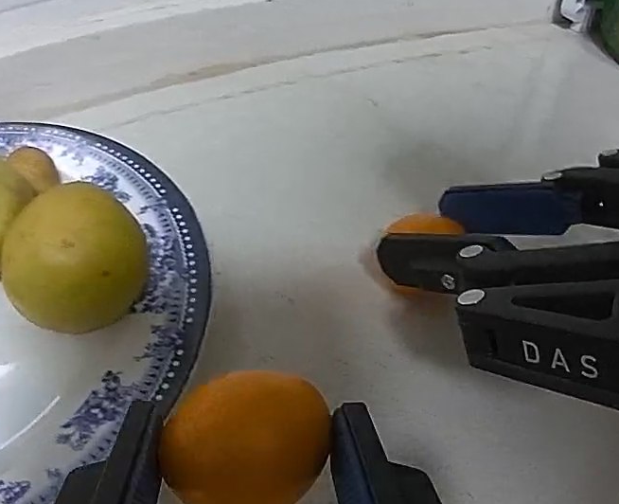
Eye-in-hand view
Tell me the distance between the spot at (243, 341) and the orange @ (244, 446). Report lengths in mm. Reply in plain English.
Answer:
The orange @ (244, 446) lies at a distance from the spot at (243, 341) of about 96 millimeters.
Tell me the distance from the viewpoint to the orange @ (244, 446). Report lengths in mm. Reply in plain English.
Answer:
In camera coordinates, the orange @ (244, 446) has a depth of 103 millimeters.
Estimate the camera's range to the spot at (151, 441). Report lengths in mm. Reply in plain English.
Answer:
The spot at (151, 441) has a depth from the camera of 102 millimeters.
